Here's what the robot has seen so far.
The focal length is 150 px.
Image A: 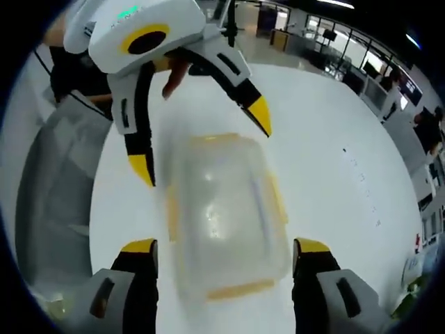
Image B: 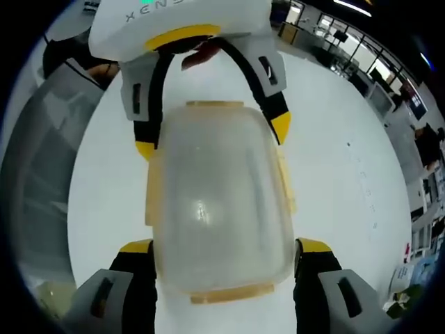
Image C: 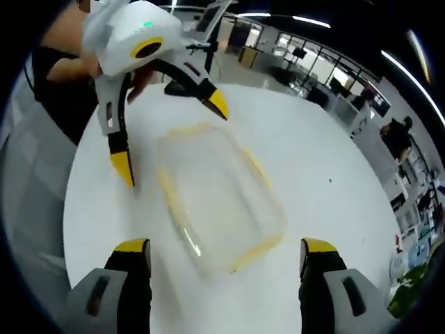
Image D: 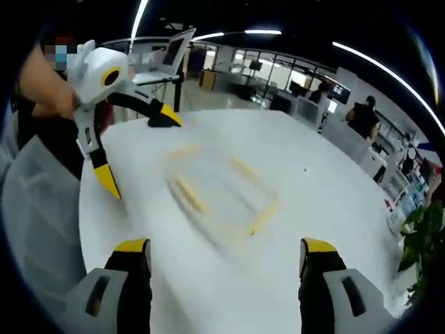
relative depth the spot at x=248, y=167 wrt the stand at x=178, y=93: -36.5 cm
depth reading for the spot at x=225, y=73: 409.5 cm
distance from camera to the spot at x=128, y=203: 22.2 cm
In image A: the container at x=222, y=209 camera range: 21.1 cm
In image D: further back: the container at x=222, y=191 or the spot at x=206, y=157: the spot at x=206, y=157
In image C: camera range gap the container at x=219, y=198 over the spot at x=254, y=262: 4.9 cm
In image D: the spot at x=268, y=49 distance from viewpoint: 396.8 cm
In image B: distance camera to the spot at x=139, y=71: 7.8 cm
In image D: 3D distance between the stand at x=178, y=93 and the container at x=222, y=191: 71.1 cm
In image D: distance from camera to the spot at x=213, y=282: 16.2 cm
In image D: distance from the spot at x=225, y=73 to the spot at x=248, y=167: 491.7 cm
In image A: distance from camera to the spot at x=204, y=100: 34.1 cm
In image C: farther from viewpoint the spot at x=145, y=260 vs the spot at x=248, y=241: the spot at x=248, y=241
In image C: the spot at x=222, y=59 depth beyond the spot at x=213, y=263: 363.0 cm
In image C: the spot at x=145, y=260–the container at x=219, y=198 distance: 15.6 cm
